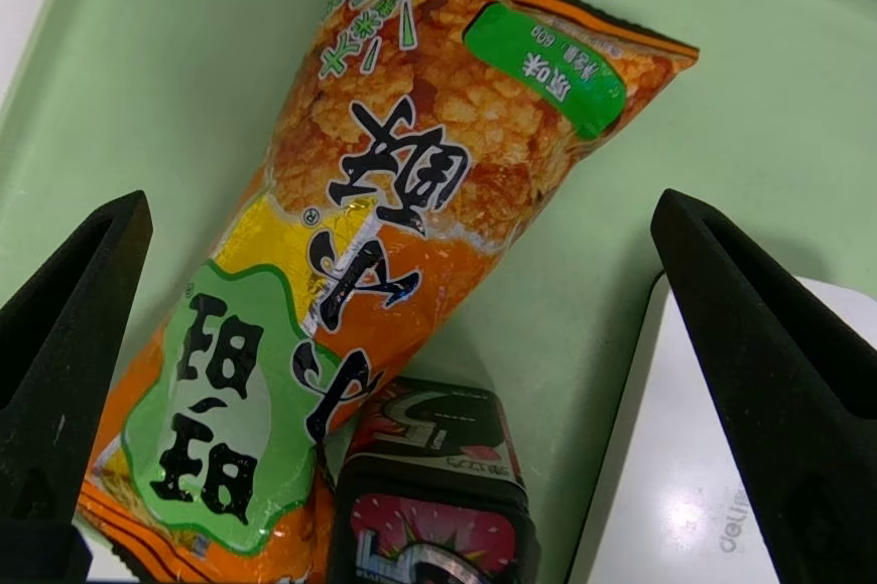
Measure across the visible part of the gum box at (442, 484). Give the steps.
Real span ≈ 4.0 cm
Edges: (335, 481), (524, 487)
Apparent span = sqrt((524 - 335)^2 + (487 - 481)^2) = 189 px
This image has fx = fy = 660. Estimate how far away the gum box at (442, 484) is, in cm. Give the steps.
Distance = focal length * real span / apparent span = 660 * 4.0 / 189 = 14.0 cm
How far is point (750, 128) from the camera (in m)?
0.195
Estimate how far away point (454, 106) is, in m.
0.154
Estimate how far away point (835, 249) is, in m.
0.194
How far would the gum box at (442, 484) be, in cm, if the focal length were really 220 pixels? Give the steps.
Distance = focal length * real span / apparent span = 220 * 4.0 / 189 = 4.7 cm
